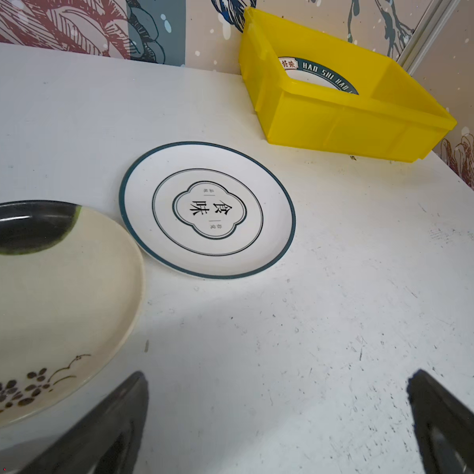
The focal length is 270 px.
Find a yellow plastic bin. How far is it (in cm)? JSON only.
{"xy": [390, 122], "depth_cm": 44.1}
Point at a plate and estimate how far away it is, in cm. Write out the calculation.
Location: (22, 279)
Endpoints: (22, 201), (22, 418)
Apparent span = 418 - 201 = 217 px
Actual span: about 14.9 cm
Depth = focal length * actual span / apparent span = 270 * 14.9 / 217 = 18.5 cm
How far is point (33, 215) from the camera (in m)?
0.215
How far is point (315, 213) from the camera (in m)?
0.357
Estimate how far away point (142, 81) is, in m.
0.398
